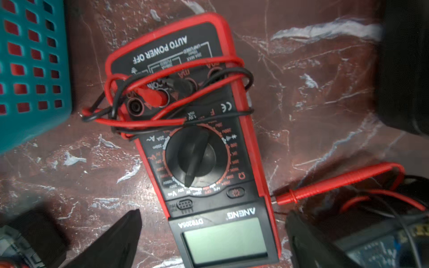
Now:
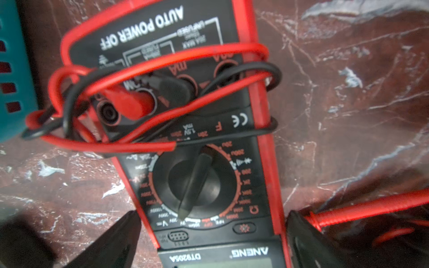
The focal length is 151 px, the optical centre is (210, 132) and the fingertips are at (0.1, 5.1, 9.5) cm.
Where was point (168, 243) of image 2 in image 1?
[177, 211]
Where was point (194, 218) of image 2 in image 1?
[196, 187]
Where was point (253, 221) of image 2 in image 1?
[242, 186]
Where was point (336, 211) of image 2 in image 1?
[308, 186]
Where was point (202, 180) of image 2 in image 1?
[201, 153]
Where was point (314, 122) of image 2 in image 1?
[286, 114]
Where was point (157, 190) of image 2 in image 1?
[168, 165]
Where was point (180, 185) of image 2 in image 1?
[186, 159]
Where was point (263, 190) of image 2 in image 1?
[247, 159]
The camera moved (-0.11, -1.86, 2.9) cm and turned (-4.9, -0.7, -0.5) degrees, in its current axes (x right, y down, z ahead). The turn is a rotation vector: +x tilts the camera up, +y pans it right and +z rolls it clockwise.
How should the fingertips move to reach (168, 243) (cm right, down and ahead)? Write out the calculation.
In image 1: (177, 211)
Lens distortion: small
Corrected for the turn = (177, 211) rotated by (4.9, 0.7, 0.5) degrees = (180, 195)
Shift in y = 195 − 243 = -48 px
Pixels from centre = 195 − 132 = 63 px
Depth = (focal length × move down − pixels from centre × move ahead) ÷ shift = (151 × (-1.86) − 63 × 2.9) ÷ (-48) = (-280.86 − 182.7) ÷ (-48) = -463.56 ÷ (-48) = 9.7 cm
Right of the camera ≈ -2.7 cm
Down from the camera ≈ 6.7 cm
Offset = (right, down, depth) − fingertips = (-2.7, 6.7, 9.7) − (0.1, 5.1, 9.5) = (-2.8, 1.6, 0.2) cm
Is that point where the fingertips would close? maybe
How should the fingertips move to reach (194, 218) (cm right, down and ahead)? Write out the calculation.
In image 1: (196, 187)
Lens distortion: small
Corrected for the turn = (196, 187) rotated by (4.9, 0.7, 0.5) degrees = (198, 173)
Shift in y = 173 − 218 = -45 px
Pixels from centre = 173 − 132 = 41 px
Depth = (focal length × move down − pixels from centre × move ahead) ÷ shift = (151 × (-1.86) − 41 × 2.9) ÷ (-45) = (-280.86 − 118.9) ÷ (-45) = -399.76 ÷ (-45) = 8.9 cm
Right of the camera ≈ -1.0 cm
Down from the camera ≈ 4.7 cm
Offset = (right, down, depth) − fingertips = (-1.0, 4.7, 8.9) − (0.1, 5.1, 9.5) = (-1.1, -0.4, -0.6) cm
Is that point where the fingertips would close? yes
